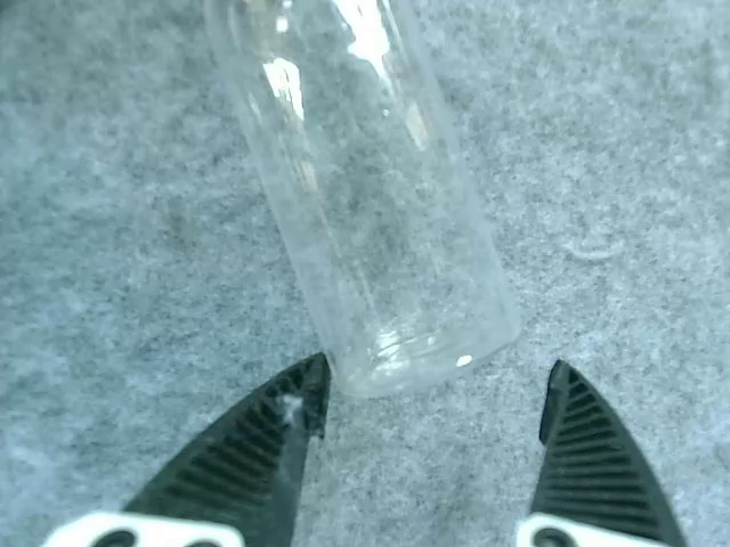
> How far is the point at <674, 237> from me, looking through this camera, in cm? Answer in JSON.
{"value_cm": 15.0}
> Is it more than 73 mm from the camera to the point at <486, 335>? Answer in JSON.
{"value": true}
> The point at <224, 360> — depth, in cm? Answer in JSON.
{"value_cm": 12.2}
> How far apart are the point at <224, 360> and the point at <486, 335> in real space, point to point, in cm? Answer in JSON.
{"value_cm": 6.7}
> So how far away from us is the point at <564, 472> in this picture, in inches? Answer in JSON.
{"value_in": 3.5}
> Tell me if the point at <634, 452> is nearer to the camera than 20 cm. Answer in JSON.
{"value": true}
